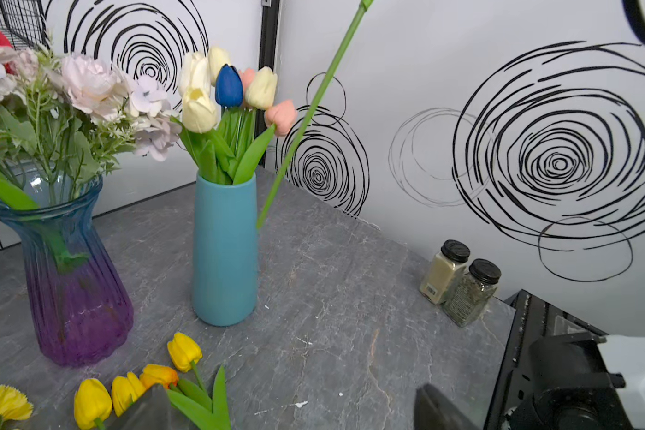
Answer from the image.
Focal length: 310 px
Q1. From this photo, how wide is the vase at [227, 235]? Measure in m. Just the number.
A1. 0.085

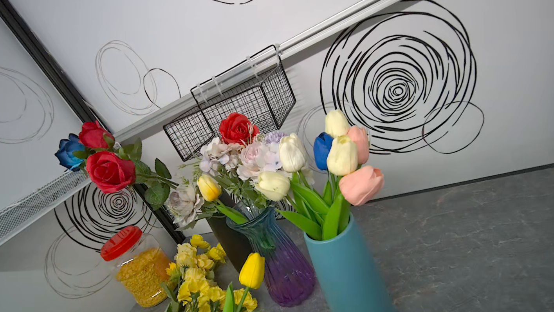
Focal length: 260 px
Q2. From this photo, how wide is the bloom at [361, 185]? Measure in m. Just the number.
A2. 0.031

